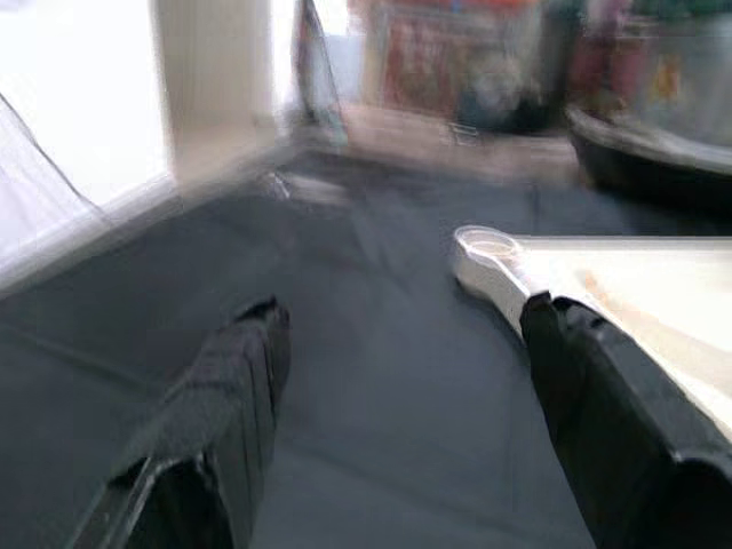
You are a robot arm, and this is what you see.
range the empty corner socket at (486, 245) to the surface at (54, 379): 36.1 centimetres
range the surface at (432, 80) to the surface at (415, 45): 7.7 centimetres
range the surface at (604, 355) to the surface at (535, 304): 2.6 centimetres
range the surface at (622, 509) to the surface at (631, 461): 0.8 centimetres
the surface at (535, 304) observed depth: 9.9 centimetres
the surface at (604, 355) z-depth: 7.4 centimetres
